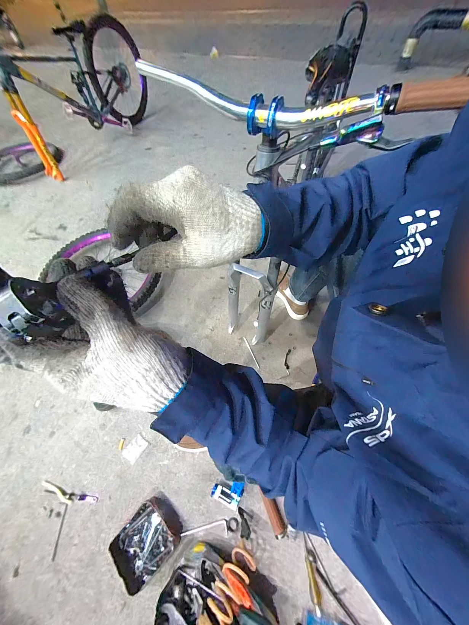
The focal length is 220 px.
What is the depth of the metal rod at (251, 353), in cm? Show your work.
Opposite edges: (244, 337), (259, 370)
True span: about 16.2 cm
Span in pixels = sqrt((259 - 244)^2 + (370 - 337)^2) = 36 px
Depth = focal length * true span / span in pixels = 220 * 16.2 / 36 = 99.0 cm
